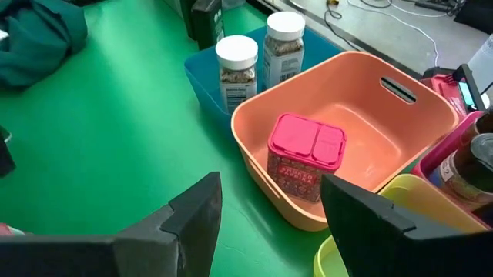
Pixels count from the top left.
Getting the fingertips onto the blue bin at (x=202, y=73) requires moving eight centimetres to the left, two centimetres up and twenty-six centimetres forward.
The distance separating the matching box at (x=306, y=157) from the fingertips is eleven centimetres.
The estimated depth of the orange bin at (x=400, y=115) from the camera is thirty centimetres.
